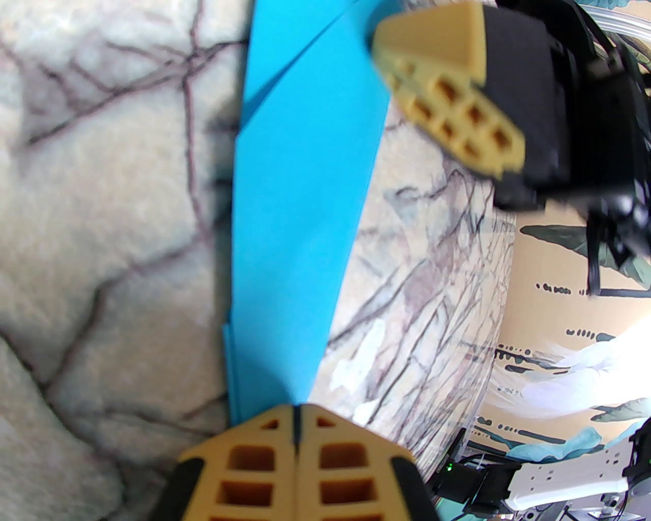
depth to the spot at pixel 345,79: 90 millimeters
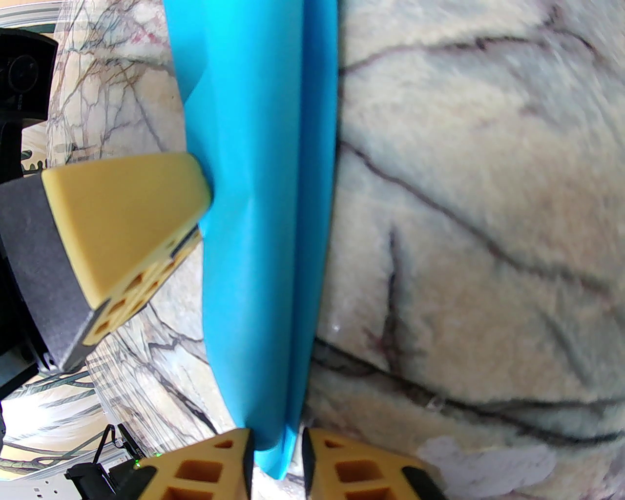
depth to the spot at pixel 428,343: 58 millimeters
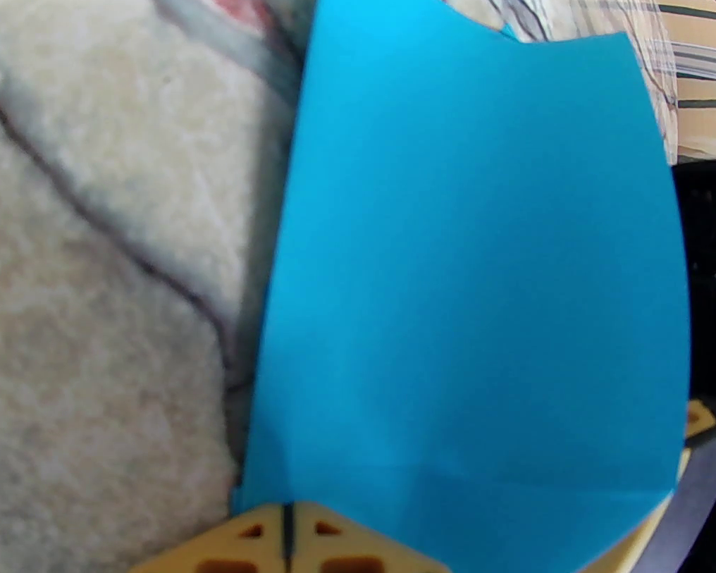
depth to the spot at pixel 251,53: 63 millimeters
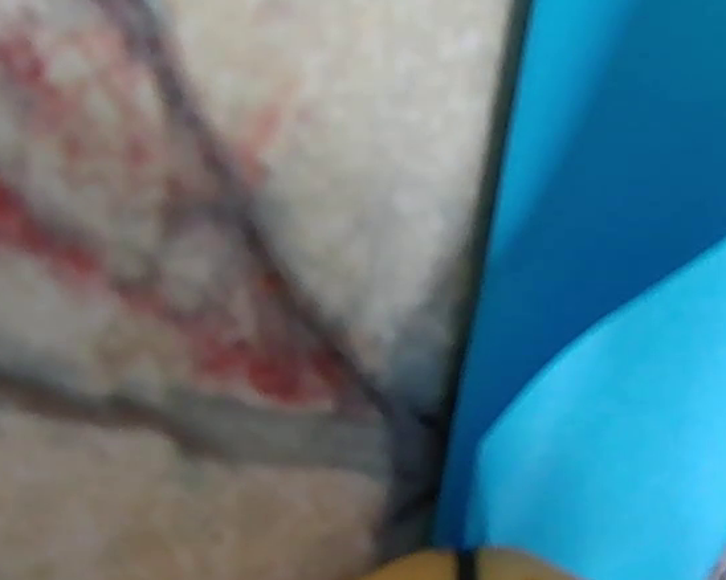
depth to the spot at pixel 513,352: 91 millimeters
